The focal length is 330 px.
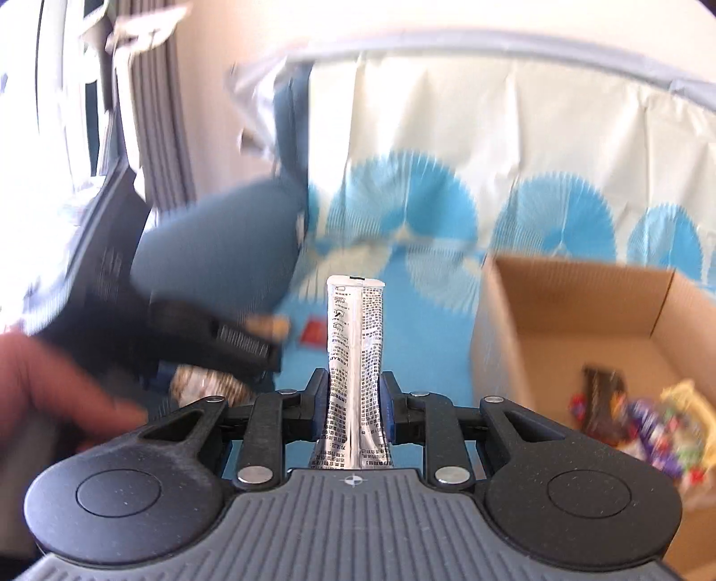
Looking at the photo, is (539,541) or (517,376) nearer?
(539,541)

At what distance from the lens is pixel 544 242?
52.9cm

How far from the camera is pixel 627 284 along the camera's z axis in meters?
0.30

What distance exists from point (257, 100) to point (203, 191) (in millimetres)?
404

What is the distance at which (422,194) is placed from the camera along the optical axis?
0.55m

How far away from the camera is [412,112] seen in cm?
53.3

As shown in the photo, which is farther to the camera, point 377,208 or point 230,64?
point 230,64

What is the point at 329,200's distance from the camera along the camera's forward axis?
58.3 centimetres

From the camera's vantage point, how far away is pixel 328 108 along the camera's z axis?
1.868ft

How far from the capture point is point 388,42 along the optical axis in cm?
51.7

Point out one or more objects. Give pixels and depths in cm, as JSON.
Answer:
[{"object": "silver stick sachet", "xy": [355, 357], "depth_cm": 12.1}, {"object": "cardboard box", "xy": [577, 295], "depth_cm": 33.1}]

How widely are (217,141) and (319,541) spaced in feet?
3.35

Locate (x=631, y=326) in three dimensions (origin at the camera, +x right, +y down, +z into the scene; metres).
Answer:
(0.363, 0.035, 0.327)

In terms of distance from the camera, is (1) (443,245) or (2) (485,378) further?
(1) (443,245)

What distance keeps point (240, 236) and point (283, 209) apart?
14.7 centimetres

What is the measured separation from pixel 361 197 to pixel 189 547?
22.16 inches

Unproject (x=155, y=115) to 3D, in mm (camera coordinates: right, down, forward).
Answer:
(-553, -513, 702)

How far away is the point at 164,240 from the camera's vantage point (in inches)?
13.66
